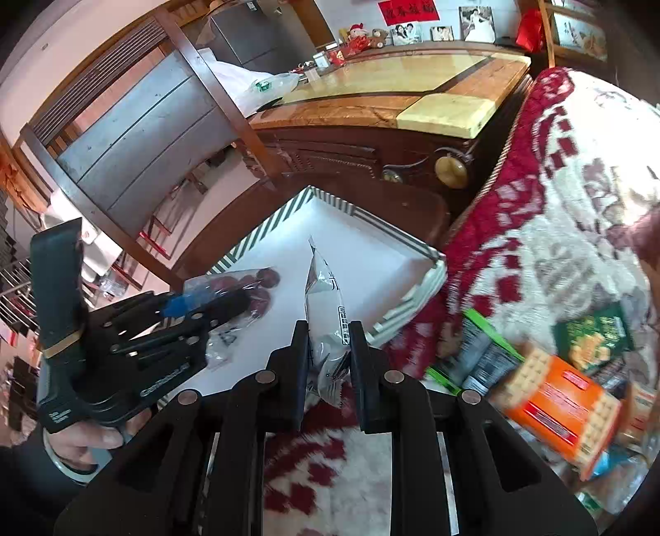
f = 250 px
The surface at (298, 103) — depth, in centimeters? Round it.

80 centimeters

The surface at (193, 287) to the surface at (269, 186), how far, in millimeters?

342 millimeters

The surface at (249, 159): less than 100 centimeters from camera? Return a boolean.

False

